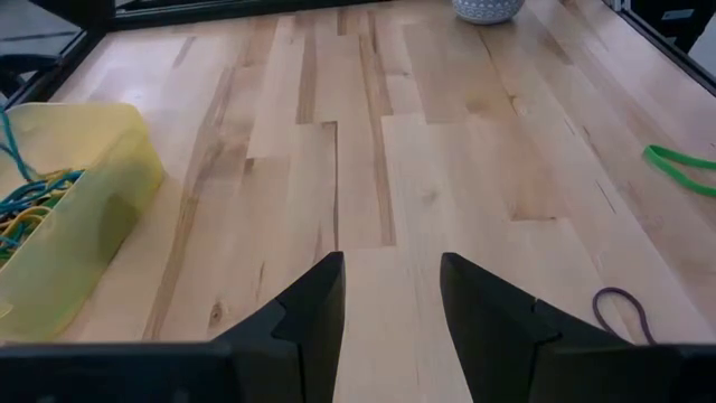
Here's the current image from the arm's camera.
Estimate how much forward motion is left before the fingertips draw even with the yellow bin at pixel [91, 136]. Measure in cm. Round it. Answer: I'd say 23cm.
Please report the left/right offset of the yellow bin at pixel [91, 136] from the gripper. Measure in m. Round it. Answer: Roughly 0.26m left for the yellow bin at pixel [91, 136].
